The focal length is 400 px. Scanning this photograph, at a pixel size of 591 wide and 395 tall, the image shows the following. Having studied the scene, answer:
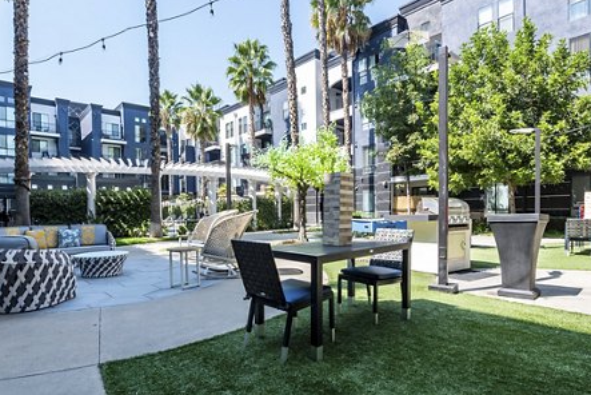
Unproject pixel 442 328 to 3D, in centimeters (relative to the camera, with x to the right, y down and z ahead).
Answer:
(152, 136, 408)

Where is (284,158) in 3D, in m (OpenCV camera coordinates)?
(-0.37, -1.41, 14.24)

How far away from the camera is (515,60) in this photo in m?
15.2

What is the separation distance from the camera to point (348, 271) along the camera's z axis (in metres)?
4.51

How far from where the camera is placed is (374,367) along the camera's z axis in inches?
124

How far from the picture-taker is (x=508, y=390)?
271cm

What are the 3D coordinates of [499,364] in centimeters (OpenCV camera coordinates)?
(162, 133, 312)

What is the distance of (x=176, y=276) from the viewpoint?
24.9 ft

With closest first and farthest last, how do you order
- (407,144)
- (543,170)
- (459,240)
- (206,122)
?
(459,240), (543,170), (407,144), (206,122)

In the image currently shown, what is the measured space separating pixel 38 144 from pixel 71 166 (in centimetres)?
2659

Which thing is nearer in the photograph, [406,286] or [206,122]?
[406,286]

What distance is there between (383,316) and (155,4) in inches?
584

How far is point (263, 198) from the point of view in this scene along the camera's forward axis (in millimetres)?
21476

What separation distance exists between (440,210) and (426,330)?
7.99 feet

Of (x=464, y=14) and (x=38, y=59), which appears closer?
(x=38, y=59)

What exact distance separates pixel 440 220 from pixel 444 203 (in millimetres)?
291

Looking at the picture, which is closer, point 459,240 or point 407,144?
point 459,240

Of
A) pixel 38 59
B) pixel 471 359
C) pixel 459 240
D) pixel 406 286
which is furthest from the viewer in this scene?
pixel 38 59

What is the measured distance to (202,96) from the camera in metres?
32.3

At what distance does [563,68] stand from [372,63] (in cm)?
1227

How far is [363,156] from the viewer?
86.1ft

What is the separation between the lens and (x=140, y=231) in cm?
1649

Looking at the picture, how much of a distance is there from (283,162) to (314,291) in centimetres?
1111
